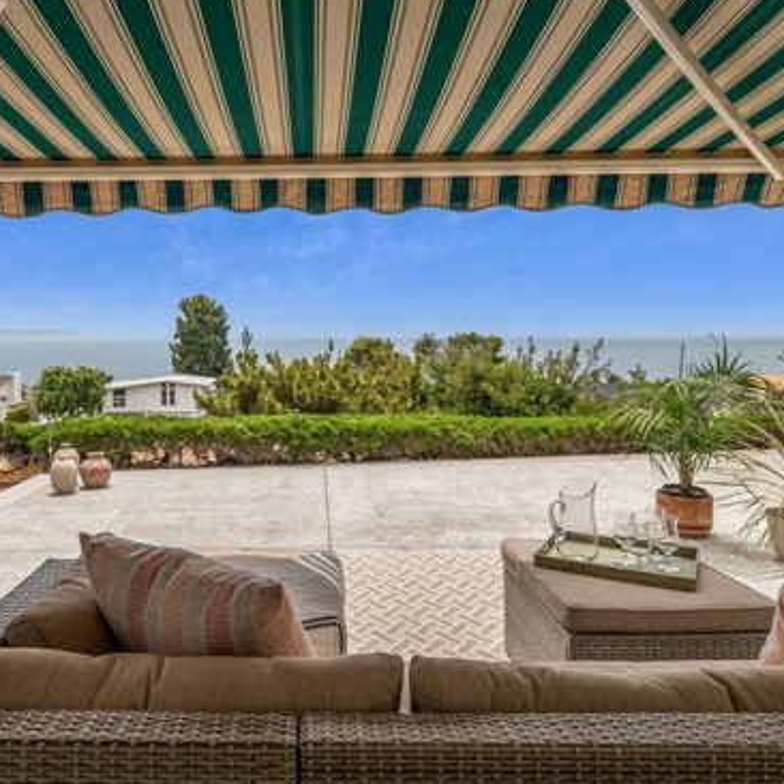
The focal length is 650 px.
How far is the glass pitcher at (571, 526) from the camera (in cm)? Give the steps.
Edge pixels: (573, 483), (576, 560)
Real span ≈ 34.9 cm
Apparent span = √((576 - 573)² + (560 - 483)²) = 77 px
Depth = focal length · real span / apparent span = 650 · 34.9 / 77 = 294.6 cm
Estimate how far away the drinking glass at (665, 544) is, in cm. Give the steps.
Edge pixels: (664, 510), (664, 572)
Real span ≈ 26.3 cm
Apparent span = 572 - 510 = 62 px
Depth = focal length · real span / apparent span = 650 · 26.3 / 62 = 275.7 cm
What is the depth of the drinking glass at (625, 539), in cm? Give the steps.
Edge pixels: (623, 510), (629, 566)
Real span ≈ 24.3 cm
Apparent span = √((629 - 623)² + (566 - 510)²) = 56 px
Depth = focal length · real span / apparent span = 650 · 24.3 / 56 = 282.1 cm
